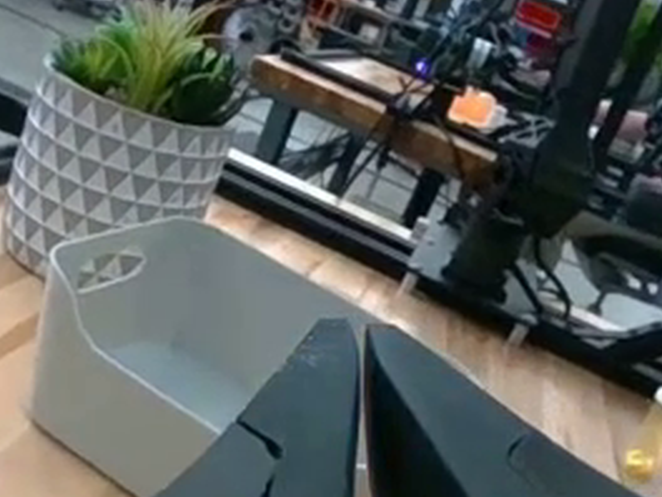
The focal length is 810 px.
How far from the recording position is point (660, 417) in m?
0.584

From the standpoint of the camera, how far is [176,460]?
342mm

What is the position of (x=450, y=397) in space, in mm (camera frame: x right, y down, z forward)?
(12, 15, 82)

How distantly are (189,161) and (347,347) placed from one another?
0.421 metres

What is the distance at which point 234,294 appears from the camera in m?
0.477

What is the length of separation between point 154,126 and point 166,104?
0.030 m

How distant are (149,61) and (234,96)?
0.198 ft

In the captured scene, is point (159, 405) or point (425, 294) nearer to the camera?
point (159, 405)

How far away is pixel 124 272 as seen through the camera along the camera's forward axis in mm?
440

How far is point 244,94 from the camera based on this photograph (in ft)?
1.742

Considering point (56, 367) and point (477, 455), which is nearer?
point (477, 455)

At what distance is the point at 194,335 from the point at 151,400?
0.475ft

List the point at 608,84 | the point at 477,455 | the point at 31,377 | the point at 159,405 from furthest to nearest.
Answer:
the point at 608,84
the point at 31,377
the point at 159,405
the point at 477,455

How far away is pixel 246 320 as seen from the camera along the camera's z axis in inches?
18.73

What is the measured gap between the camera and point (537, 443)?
7.4 centimetres

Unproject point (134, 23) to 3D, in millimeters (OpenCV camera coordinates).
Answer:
(-128, -145, 516)

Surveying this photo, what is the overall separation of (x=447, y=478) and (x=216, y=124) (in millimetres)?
472

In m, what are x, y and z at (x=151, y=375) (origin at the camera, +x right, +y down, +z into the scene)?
(-0.101, 0.071, 0.454)

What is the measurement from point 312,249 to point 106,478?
1.354ft

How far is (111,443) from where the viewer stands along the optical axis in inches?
13.98

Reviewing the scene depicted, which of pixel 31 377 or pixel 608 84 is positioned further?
pixel 608 84

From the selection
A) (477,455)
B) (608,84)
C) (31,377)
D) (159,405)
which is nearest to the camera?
(477,455)

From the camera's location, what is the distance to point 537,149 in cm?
69.9
